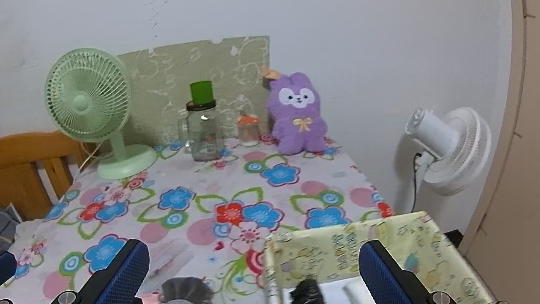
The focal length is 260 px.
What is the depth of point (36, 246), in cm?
36.4
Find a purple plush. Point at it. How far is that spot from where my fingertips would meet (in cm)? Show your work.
Where the fingertips would meet: at (255, 241), depth ≈ 12.9 cm
Purple plush: at (299, 129), depth ≈ 61.1 cm
Forward = object depth - fingertip depth = 61.1 - 12.9 = 48.2 cm
Right of the fingertips ≈ 10.7 cm
Down from the fingertips ≈ -12.9 cm
Total distance = √(forward² + right² + down²) = √(48.2² + 10.7² + (-12.9)²) = 51.0 cm
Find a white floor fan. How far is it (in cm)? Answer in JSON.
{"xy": [456, 142], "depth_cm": 59.6}
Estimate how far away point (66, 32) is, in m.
0.550
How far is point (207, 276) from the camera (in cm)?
32.9
